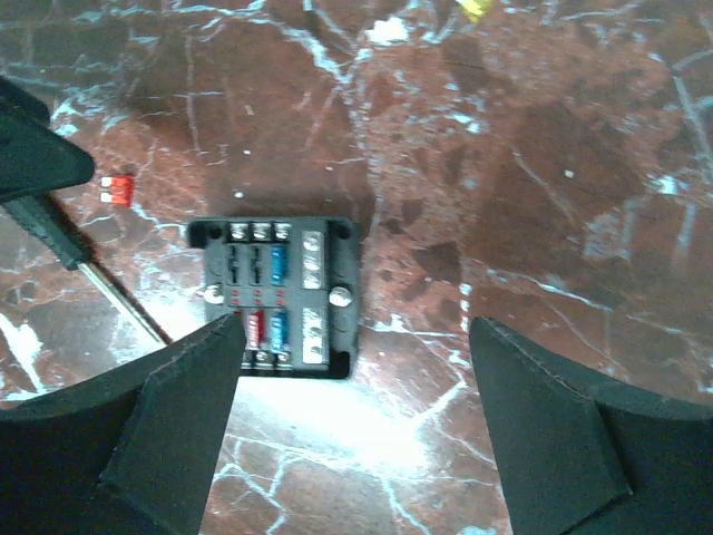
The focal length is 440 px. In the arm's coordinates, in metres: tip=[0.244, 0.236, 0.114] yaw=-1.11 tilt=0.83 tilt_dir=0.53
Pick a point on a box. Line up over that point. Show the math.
Box: pixel (294, 298)
Going straight down, the gripper lands at: (365, 292)
Gap right in the image ≈ -0.036 m
Gap up in the image ≈ 0.000 m
Image right, in the arm's axes = (cos(yaw), sin(yaw)) = (cos(-1.11), sin(-1.11)) = (0.445, -0.896)
Image up, in the arm's axes = (-sin(yaw), cos(yaw)) = (0.896, 0.445)
Move = gap right * image right + gap up * image up = -0.036 * (0.445, -0.896) + 0.000 * (0.896, 0.445) = (-0.016, 0.032) m
Goal = tip + move = (0.244, 0.236) + (-0.016, 0.032) = (0.228, 0.268) m
Distance to move = sqrt((-0.016)^2 + 0.032^2) = 0.036 m
Lined up to begin with (within 0.02 m)? 0.036 >= 0.02, so no
